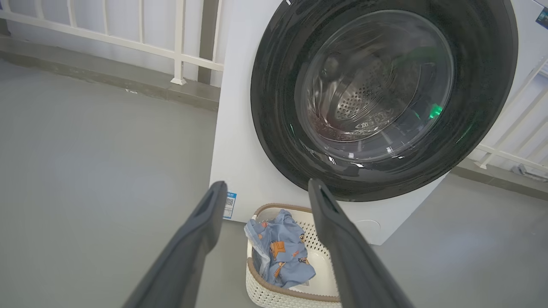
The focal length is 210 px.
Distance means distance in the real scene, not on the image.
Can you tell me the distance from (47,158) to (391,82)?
37.61 inches

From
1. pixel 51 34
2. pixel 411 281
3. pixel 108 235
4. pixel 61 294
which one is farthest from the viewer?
pixel 51 34

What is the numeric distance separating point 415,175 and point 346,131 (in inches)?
6.97

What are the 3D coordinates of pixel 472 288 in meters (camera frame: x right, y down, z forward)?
(0.653, 0.447, 0.638)

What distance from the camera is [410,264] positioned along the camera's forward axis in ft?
2.158

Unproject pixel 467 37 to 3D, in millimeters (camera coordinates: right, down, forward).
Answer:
(325, -186, 329)

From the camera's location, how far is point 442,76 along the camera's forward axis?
39.5cm

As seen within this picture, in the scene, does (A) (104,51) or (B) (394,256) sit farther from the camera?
(A) (104,51)

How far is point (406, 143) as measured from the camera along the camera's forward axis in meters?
0.467

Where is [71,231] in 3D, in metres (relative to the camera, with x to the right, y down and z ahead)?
(-0.458, 0.187, 0.467)

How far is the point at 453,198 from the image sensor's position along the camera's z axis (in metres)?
1.076

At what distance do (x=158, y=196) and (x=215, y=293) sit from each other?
1.042 feet

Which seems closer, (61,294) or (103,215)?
(61,294)

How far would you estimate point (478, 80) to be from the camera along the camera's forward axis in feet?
1.181

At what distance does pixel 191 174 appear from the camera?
71.9 cm

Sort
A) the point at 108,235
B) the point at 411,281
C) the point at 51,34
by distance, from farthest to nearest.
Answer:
the point at 51,34 > the point at 411,281 > the point at 108,235

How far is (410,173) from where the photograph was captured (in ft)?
1.516

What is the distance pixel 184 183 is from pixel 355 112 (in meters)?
0.550

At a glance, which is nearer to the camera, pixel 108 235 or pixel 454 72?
pixel 454 72

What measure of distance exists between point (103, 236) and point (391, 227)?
0.764m

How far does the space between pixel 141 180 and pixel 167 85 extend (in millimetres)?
577

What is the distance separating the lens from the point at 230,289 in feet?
1.521

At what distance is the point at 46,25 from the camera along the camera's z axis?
2.983 feet
